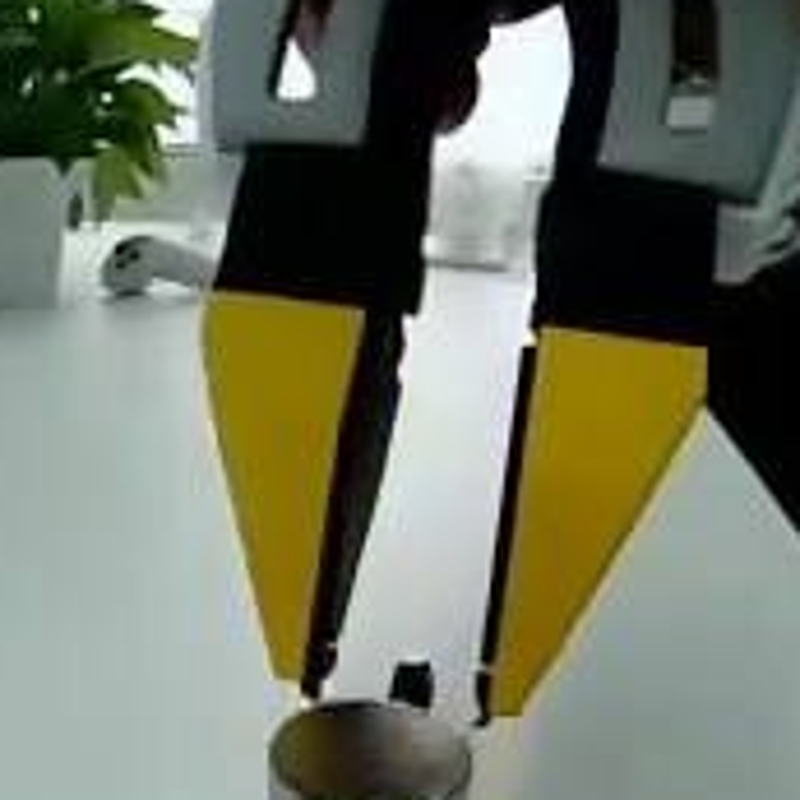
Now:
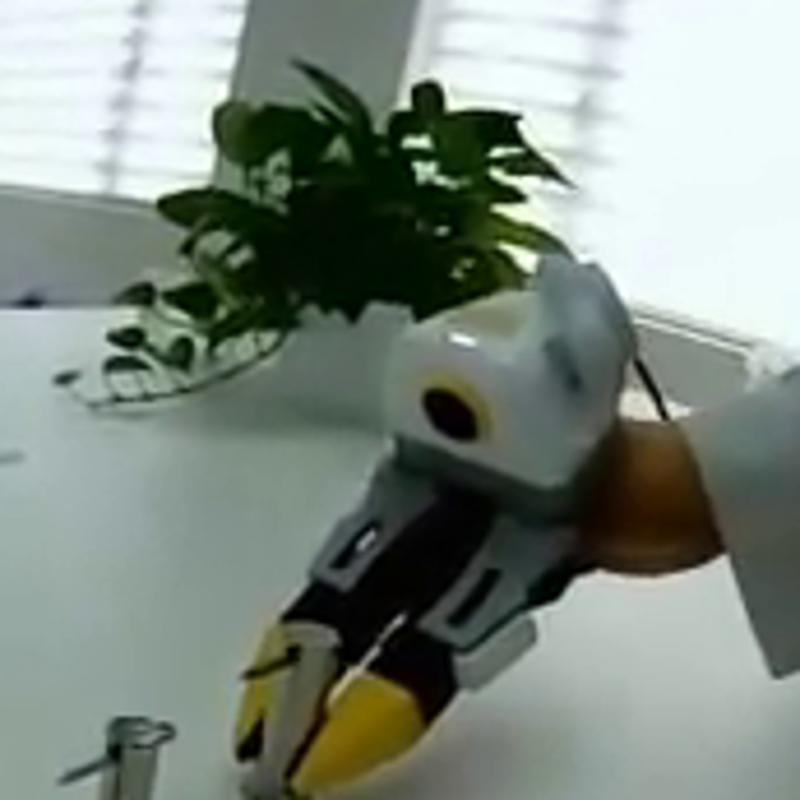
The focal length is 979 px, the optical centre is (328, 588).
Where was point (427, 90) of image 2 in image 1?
out of view
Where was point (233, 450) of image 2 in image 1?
out of view
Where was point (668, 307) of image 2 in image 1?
hidden
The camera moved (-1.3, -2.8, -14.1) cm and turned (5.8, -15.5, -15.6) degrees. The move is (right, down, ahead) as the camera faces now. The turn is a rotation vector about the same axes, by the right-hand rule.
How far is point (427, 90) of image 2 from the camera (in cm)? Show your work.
Match in image 1: out of view, so can't triangulate
Estimated depth: about 90.5 cm
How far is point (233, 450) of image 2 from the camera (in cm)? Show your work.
Match in image 1: out of view, so can't triangulate
Estimated depth: about 79.5 cm
